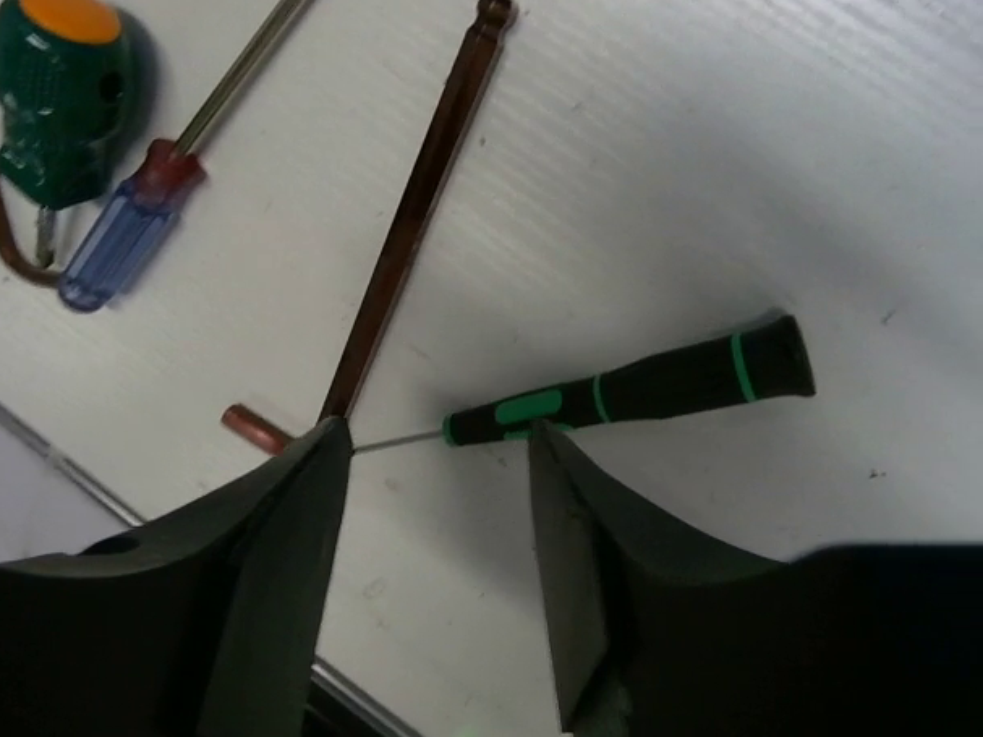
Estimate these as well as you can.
Measured along the approach axis, the fingertips are short of the blue-handled screwdriver @ (135, 222) by 7 cm.
The gap between the jaw tips and the slim black-and-green screwdriver @ (758, 365) is about 7 cm.
The lateral shift required before the jaws line up with the blue-handled screwdriver @ (135, 222) is 9 cm to the left.
